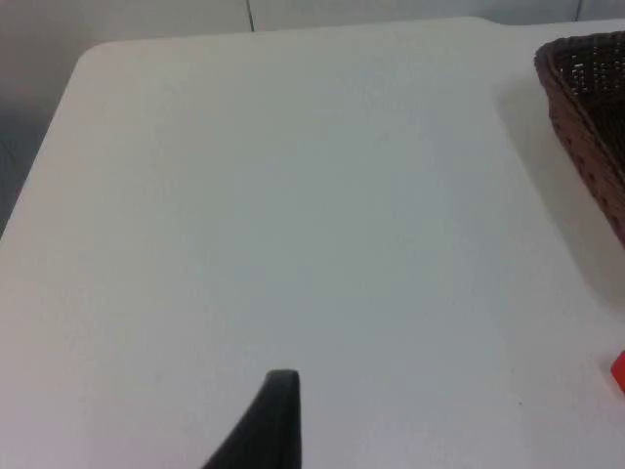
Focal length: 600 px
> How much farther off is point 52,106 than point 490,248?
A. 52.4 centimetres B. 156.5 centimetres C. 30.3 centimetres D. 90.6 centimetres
C. 30.3 centimetres
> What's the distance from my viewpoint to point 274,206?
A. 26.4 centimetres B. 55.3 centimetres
B. 55.3 centimetres
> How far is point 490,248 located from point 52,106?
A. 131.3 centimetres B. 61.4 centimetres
B. 61.4 centimetres
